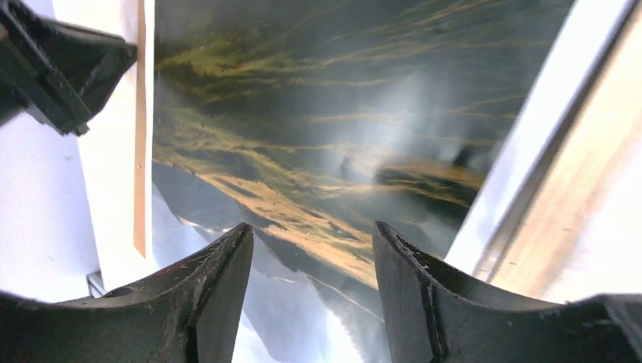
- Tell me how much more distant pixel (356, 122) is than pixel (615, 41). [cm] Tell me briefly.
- It's 6.6 cm farther away.
